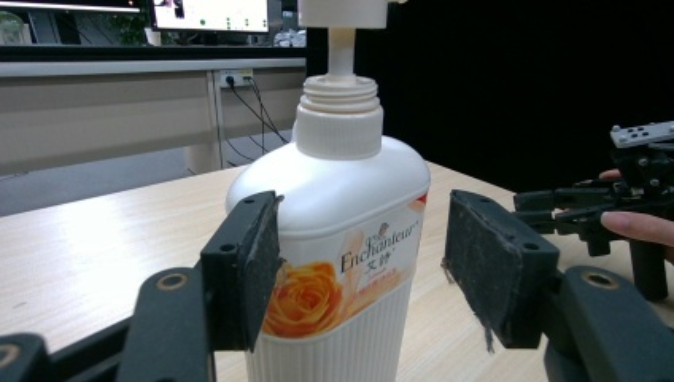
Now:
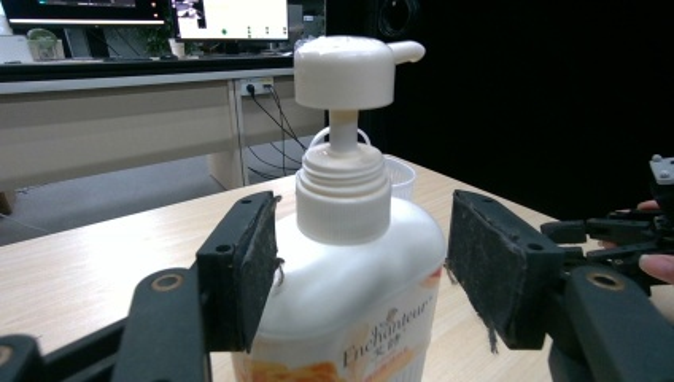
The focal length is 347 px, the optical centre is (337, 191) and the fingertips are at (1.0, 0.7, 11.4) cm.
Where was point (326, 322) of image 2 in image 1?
[326, 223]
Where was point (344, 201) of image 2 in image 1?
[342, 117]
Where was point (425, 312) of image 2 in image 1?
[411, 235]
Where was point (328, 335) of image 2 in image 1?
[328, 234]
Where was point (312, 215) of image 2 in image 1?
[312, 132]
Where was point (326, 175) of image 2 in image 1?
[326, 94]
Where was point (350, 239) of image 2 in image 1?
[346, 155]
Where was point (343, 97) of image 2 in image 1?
[343, 14]
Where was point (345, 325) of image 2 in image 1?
[343, 228]
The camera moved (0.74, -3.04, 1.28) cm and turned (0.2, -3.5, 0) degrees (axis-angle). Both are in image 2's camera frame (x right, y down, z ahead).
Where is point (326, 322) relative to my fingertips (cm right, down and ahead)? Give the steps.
In image 1: (326, 223)
Lens distortion: small
Without the rotation = (326, 223) rotated by (-0.2, 3.5, 0) degrees = (347, 224)
Parallax in y = 224 − 322 = -98 px
Pixels from centre = 224 − 191 = 33 px
Depth = (focal length × move down − pixels from centre × move ahead) / parallax = (347 × (-3.04) − 33 × 1.28) / (-98) = (-1054.88 − 42.24) / (-98) = -1097.12 / (-98) = 11.2 cm
Right of the camera = (x − centre x) × depth / focal length = (326 − 337) × 11.2 / 347 = -0.4 cm
Down from the camera = (y − centre y) × depth / focal length = (322 − 191) × 11.2 / 347 = 4.2 cm
Offset = (right, down, depth) − fingertips = (-0.4, 4.2, 11.2) − (1.0, 0.7, 11.4) = (-1.4, 3.5, -0.2) cm
Is that point where the fingertips would close? no
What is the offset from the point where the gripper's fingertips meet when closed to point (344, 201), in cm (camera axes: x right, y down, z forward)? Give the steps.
In image 1: (342, 117)
Lens distortion: small
Without the rotation = (342, 117) rotated by (-0.2, 3.5, 0) degrees = (363, 118)
Parallax in y = 118 − 201 = -83 px
Pixels from centre = 118 − 191 = -73 px
Depth = (focal length × move down − pixels from centre × move ahead) / parallax = (347 × (-3.04) − (-73) × 1.28) / (-83) = (-1054.88 − (-93.44)) / (-83) = -961.44 / (-83) = 11.6 cm
Right of the camera = (x − centre x) × depth / focal length = (344 − 337) × 11.6 / 347 = 0.2 cm
Down from the camera = (y − centre y) × depth / focal length = (201 − 191) × 11.6 / 347 = 0.3 cm
Offset = (right, down, depth) − fingertips = (0.2, 0.3, 11.6) − (1.0, 0.7, 11.4) = (-0.8, -0.4, 0.2) cm
Is that point where the fingertips would close? yes
